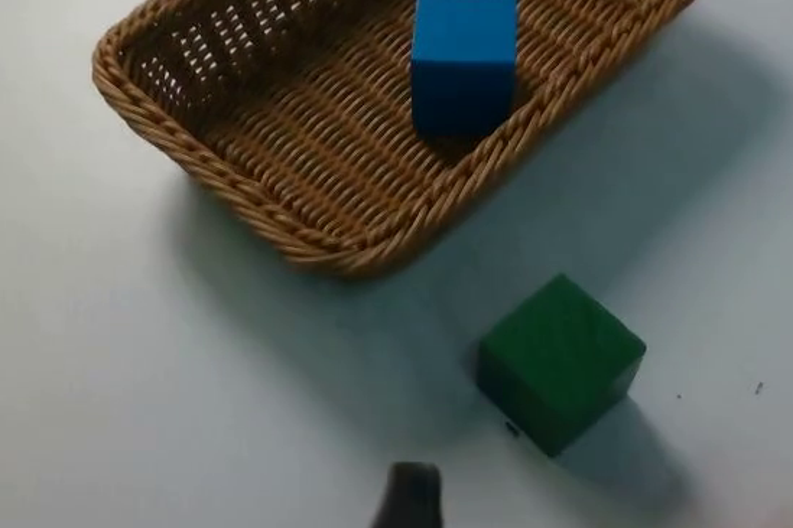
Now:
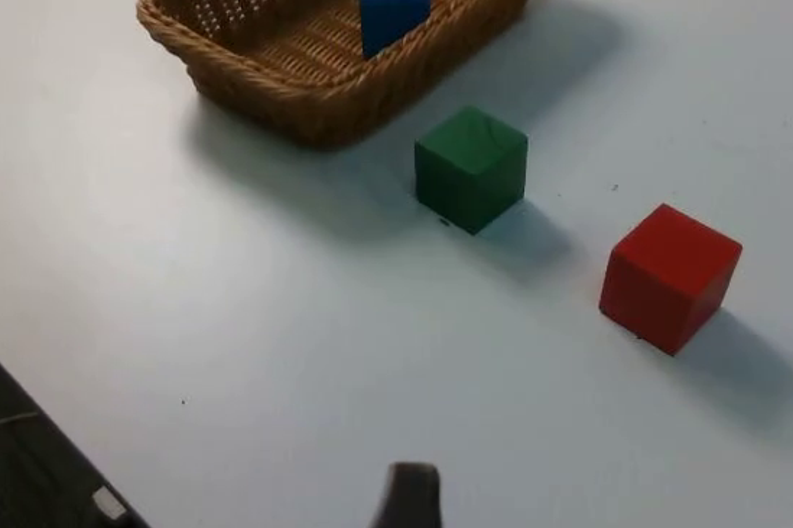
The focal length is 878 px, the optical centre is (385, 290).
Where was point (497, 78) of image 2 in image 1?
[598, 164]
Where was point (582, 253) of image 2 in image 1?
[708, 501]
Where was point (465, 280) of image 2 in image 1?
out of view
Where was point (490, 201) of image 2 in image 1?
[583, 421]
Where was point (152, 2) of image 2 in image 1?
[114, 52]
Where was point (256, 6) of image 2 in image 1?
[268, 28]
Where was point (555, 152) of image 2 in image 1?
[675, 308]
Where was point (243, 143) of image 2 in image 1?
[241, 256]
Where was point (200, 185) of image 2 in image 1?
[179, 329]
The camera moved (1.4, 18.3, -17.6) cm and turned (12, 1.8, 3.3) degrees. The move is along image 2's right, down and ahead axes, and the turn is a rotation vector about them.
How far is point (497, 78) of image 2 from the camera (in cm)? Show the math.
Match in image 1: (598, 164)
Lens distortion: small
Without the rotation = (598, 164) rotated by (-12, -1.8, -3.3) degrees = (565, 338)
Disparity in y = 338 - 78 = 260 px
Pixels from centre = 338 - 290 = 48 px
Depth = (focal length * move down - pixels from centre * move ahead) / disparity = (878 * 18.3 - 48 * (-17.6)) / 260 = (16067.4 - (-844.8)) / 260 = 16912.2 / 260 = 65.0 cm
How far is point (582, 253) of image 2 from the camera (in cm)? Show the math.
Match in image 1: (708, 501)
Lens distortion: small
Without the rotation = (708, 501) rotated by (-12, -1.8, -3.3) degrees = (717, 685)
Disparity in y = 685 - 253 = 432 px
Pixels from centre = 685 - 290 = 395 px
Depth = (focal length * move down - pixels from centre * move ahead) / disparity = (878 * 18.3 - 395 * (-17.6)) / 432 = (16067.4 - (-6952)) / 432 = 23019.4 / 432 = 53.3 cm
